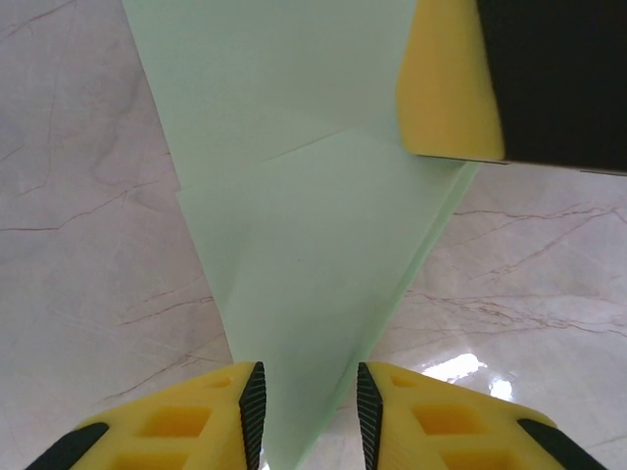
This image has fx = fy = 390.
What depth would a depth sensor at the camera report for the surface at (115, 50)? The depth is 0.105 meters.
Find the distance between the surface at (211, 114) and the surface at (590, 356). About 0.136 meters apart.
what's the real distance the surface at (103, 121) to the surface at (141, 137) 0.011 meters
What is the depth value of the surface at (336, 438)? The camera is 0.113 meters from the surface at (336, 438).
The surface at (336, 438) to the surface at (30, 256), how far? Around 0.101 meters, point to point.
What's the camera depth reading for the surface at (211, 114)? The camera is 0.107 meters from the surface at (211, 114).
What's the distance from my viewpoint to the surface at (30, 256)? It's roughly 0.105 meters from the lens.
